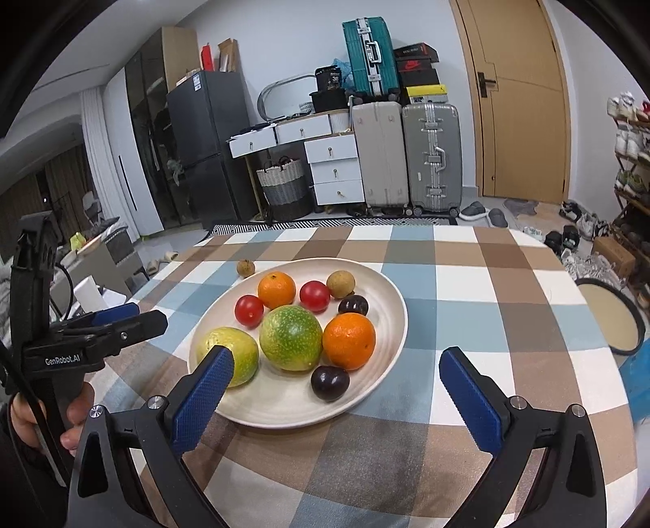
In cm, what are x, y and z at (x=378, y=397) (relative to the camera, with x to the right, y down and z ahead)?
(2.9, 8.2, 16.2)

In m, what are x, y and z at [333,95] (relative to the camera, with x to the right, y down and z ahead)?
(-0.023, -1.186, 1.271)

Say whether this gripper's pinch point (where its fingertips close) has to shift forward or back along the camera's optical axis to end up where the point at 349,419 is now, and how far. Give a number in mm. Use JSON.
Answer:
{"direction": "forward", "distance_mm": 22}

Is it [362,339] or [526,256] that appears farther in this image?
[526,256]

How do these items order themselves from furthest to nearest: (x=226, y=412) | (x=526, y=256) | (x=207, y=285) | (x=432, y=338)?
(x=207, y=285)
(x=526, y=256)
(x=432, y=338)
(x=226, y=412)

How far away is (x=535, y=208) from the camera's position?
4.637 feet

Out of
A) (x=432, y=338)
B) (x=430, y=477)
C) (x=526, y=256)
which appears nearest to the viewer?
(x=430, y=477)

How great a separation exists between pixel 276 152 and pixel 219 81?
86.9 centimetres

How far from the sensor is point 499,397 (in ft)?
0.215

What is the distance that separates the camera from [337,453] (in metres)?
0.132

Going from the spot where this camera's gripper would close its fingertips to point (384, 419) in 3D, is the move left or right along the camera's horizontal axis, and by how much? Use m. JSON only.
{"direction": "right", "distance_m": 0.031}

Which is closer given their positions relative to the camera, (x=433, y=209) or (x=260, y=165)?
(x=433, y=209)

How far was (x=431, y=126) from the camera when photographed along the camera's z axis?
1.158m

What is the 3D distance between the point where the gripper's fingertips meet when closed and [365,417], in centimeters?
6.2

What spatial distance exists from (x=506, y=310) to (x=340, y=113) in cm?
157.5

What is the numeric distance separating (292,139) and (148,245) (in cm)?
229.3

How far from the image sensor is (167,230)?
96.51 inches

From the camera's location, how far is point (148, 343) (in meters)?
0.246

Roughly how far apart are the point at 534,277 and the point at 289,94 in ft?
7.001

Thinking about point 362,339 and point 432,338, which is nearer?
point 362,339

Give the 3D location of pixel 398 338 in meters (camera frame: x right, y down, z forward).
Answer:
(0.045, 0.043, 0.178)

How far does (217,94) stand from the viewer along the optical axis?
140.0cm

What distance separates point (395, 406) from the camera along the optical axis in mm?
153

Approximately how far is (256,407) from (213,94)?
7.140 ft

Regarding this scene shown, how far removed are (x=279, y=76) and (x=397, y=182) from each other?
1381 mm

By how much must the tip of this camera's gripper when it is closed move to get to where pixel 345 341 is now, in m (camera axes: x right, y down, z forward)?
(0.004, 0.004, 0.034)

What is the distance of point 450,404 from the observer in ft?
0.471
